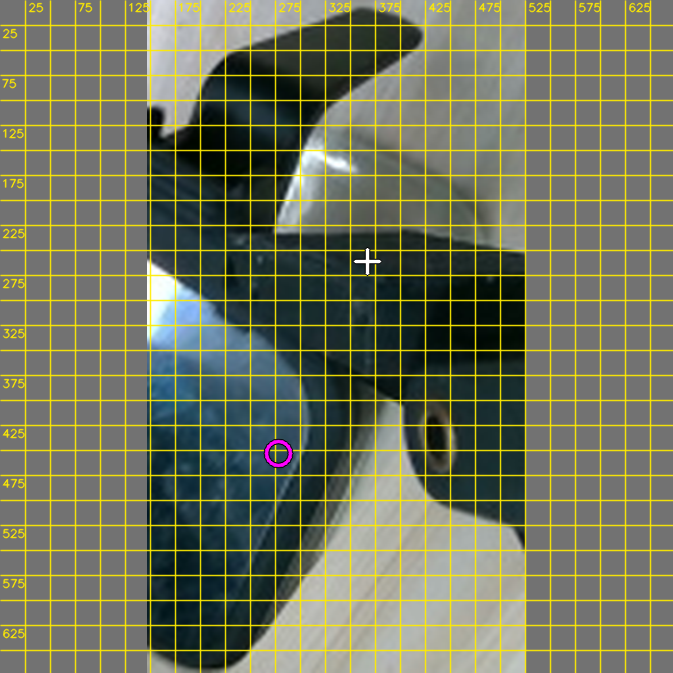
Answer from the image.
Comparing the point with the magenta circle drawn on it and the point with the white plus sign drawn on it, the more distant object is the point with the magenta circle drawn on it.
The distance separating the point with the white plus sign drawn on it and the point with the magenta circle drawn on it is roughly 5.7 centimeters.
